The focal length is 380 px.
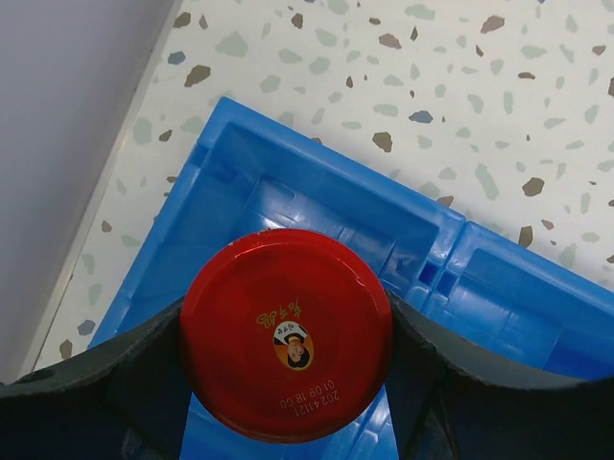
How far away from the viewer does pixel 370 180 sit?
0.20 m

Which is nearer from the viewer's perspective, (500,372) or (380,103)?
(500,372)

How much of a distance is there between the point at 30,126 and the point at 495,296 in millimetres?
385

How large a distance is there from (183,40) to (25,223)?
206 millimetres

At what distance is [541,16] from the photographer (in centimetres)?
31.9

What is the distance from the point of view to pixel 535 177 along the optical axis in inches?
12.23

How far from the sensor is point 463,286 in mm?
303

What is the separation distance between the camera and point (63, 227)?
0.35 m

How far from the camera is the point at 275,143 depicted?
0.21 metres

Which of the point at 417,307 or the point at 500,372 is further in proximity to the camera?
the point at 417,307

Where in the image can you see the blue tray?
[317, 181]

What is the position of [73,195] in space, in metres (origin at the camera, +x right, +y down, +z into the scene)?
(-0.223, -0.035, 0.345)

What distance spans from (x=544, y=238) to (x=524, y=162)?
65mm

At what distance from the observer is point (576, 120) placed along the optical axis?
12.30 inches

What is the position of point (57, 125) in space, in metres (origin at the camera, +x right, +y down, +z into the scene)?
(-0.208, -0.088, 0.301)

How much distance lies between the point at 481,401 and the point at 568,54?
368 millimetres

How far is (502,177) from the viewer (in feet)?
1.02

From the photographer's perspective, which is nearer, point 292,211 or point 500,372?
point 500,372
